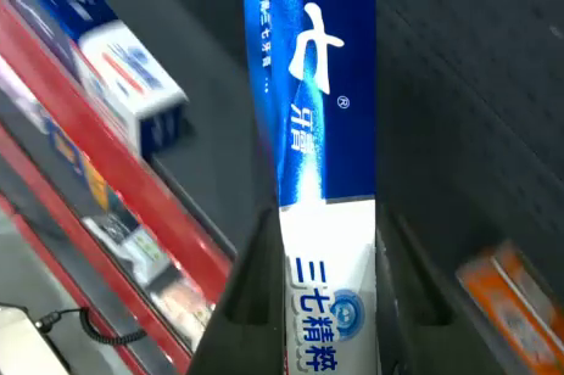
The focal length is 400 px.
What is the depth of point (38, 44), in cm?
31.1
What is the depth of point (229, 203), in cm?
31.8
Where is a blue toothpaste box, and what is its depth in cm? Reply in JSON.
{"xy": [135, 95], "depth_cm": 26.3}
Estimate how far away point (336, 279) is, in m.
0.105
